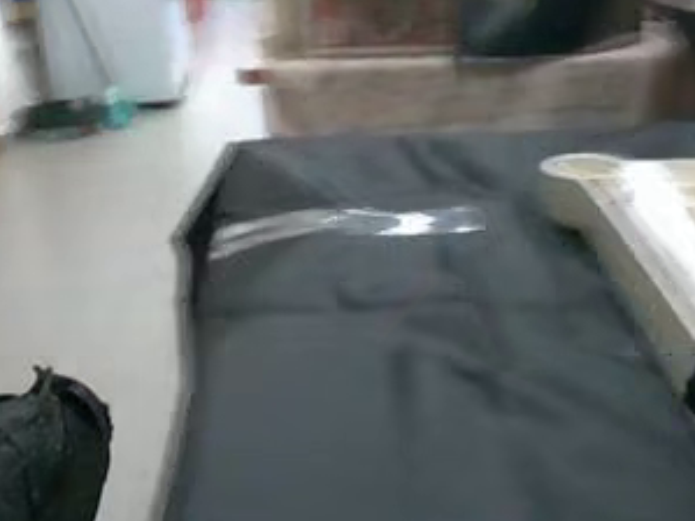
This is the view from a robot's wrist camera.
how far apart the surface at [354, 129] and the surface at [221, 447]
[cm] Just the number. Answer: 82.9
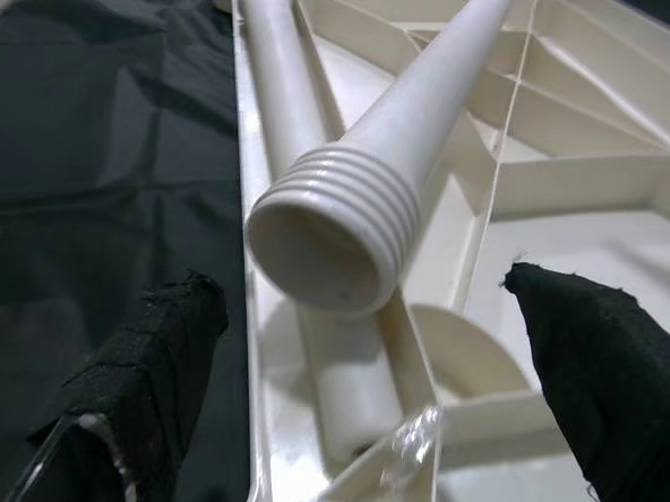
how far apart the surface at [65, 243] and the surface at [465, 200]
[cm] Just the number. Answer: 19.6
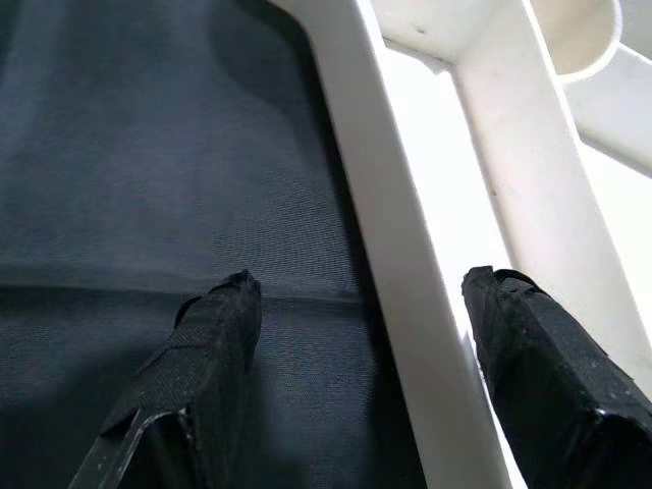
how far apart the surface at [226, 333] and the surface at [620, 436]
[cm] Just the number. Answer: 6.3
